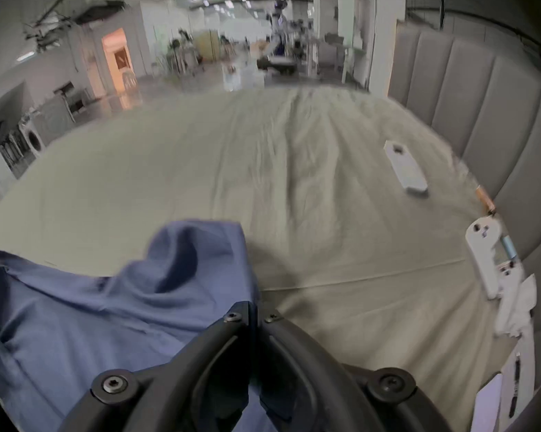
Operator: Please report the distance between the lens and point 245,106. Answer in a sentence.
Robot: In this image, the depth of point 245,106 is roughly 50.2 cm.
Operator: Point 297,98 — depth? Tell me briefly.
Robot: The depth of point 297,98 is 54.6 cm.
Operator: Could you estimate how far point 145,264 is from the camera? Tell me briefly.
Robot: Measured from the camera, point 145,264 is 17.1 cm away.
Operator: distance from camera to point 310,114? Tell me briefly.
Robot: Point 310,114 sits 45.6 cm from the camera.
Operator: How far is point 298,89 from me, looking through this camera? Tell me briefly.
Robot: The z-distance from the camera to point 298,89 is 63.2 cm.
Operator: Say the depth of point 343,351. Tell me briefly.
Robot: The camera's distance to point 343,351 comes out to 14.6 cm.
